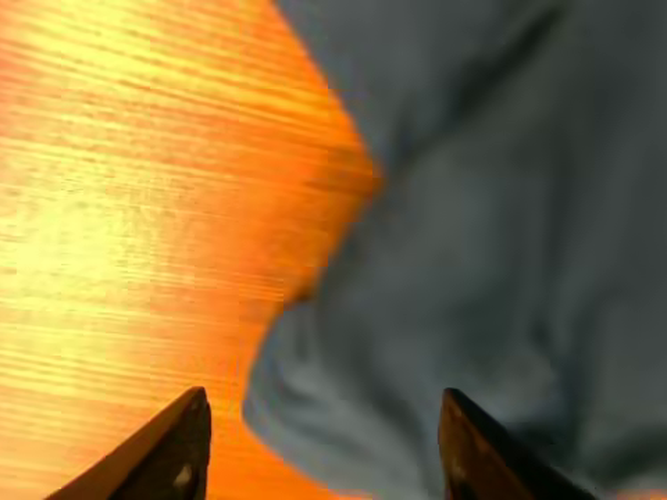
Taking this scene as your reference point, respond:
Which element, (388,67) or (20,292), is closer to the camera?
(388,67)

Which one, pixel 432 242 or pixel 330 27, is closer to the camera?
pixel 330 27

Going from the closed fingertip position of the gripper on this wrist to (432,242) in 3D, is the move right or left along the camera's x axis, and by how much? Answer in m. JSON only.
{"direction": "right", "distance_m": 0.040}

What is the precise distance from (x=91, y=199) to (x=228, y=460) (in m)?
0.157

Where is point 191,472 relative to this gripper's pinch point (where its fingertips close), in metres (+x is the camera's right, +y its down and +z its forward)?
(-0.024, 0.007, -0.013)

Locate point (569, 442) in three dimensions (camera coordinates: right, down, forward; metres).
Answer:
(0.123, 0.101, 0.235)

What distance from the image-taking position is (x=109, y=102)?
137mm

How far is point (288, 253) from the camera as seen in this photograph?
171 millimetres

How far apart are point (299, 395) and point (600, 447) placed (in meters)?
0.166

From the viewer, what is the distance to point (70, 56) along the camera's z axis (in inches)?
5.11

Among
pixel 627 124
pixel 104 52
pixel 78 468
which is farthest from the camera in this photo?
pixel 78 468

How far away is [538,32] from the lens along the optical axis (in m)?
0.135

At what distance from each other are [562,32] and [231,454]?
0.235m

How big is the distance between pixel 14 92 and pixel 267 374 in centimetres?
13.9

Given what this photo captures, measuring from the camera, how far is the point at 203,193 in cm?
15.6

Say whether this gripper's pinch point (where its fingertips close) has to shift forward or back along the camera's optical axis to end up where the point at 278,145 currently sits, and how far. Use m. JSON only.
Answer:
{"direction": "forward", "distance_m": 0.053}

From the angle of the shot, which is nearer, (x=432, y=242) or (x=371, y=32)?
(x=371, y=32)

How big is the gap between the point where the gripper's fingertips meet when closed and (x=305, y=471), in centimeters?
16.4

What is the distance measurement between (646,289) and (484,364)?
7.6 centimetres

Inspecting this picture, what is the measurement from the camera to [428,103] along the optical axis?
0.144m

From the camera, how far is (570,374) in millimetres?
218

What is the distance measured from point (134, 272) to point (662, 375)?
9.89 inches

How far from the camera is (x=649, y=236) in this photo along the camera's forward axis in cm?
17.8

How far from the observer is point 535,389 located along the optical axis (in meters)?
0.220

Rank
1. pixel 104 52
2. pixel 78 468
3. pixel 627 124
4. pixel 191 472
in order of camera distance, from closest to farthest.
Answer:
pixel 191 472 < pixel 104 52 < pixel 627 124 < pixel 78 468

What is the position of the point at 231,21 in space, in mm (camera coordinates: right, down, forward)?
(-29, -65, 128)

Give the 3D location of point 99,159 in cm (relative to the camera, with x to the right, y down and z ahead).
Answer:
(-7.7, -3.0, 14.7)
